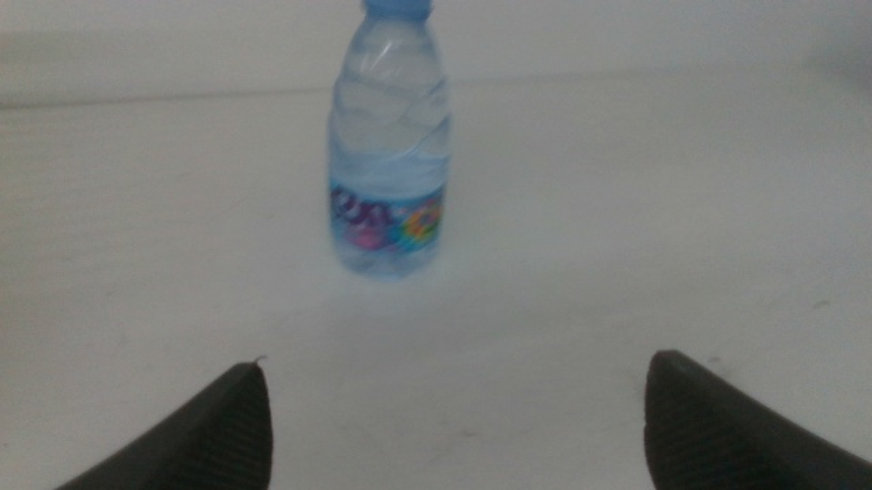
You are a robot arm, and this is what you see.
I need the distance between the fingertips and the bottle at (388,124). -> 20.1 centimeters
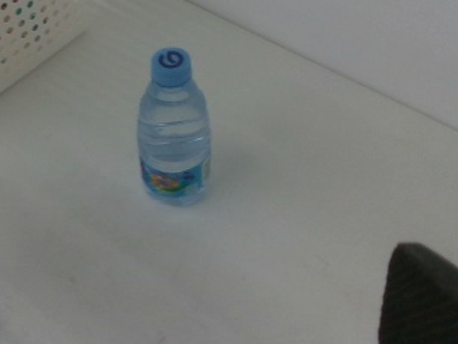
I need the distance between the fingertips and the bottle at (172,123). -> 38.6 centimeters
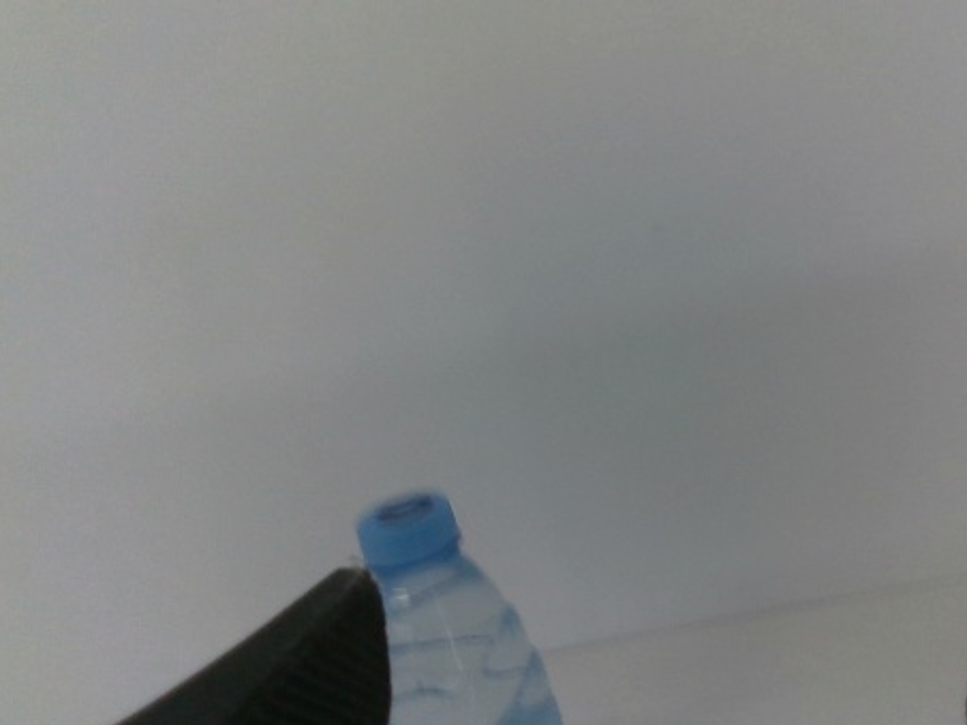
I need the distance between the fingertips and the bottle at (473,706). -> 23.1 centimeters
